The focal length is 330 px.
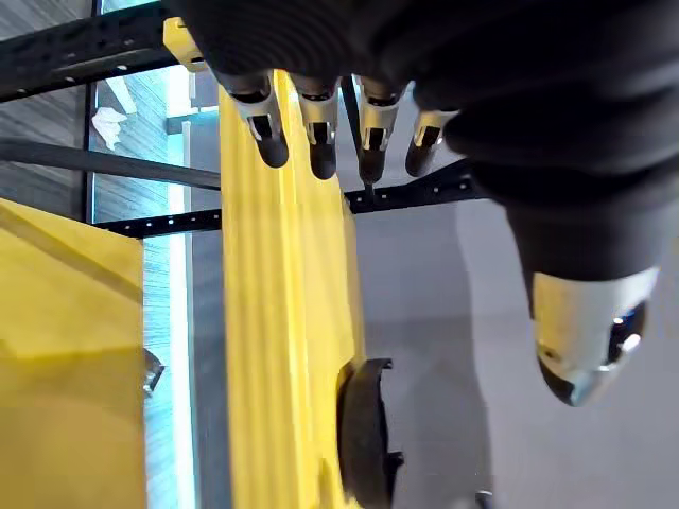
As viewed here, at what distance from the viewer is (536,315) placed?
0.08m

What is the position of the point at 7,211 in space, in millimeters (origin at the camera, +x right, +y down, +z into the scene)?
(-534, -97, 519)

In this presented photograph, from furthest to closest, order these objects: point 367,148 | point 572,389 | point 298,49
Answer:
1. point 367,148
2. point 572,389
3. point 298,49

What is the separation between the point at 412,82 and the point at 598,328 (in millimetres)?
62

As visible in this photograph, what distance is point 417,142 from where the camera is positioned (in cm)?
16.6

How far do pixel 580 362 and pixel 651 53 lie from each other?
6.7 centimetres

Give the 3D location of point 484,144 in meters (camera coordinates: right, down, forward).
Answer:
(0.022, -0.020, 0.053)

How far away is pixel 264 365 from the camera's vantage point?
0.22m

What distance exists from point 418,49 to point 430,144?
0.401 ft

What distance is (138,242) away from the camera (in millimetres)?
728

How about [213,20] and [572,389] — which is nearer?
[213,20]

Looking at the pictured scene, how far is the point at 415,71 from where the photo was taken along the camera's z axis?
5.2 centimetres

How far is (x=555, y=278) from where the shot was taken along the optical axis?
2.52 inches

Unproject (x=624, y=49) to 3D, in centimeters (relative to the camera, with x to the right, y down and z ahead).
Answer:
(3.1, -2.5, 3.7)

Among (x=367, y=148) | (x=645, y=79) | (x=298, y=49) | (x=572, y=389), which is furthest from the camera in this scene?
(x=367, y=148)

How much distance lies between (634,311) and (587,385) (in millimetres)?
33

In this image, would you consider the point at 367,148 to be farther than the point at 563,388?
Yes

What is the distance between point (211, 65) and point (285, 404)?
0.641 feet

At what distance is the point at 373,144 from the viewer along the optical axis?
15.5 cm

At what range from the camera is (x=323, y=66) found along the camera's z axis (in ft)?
0.20

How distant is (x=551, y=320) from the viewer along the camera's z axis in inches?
2.92

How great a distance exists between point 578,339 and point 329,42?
79mm

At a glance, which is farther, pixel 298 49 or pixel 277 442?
pixel 277 442
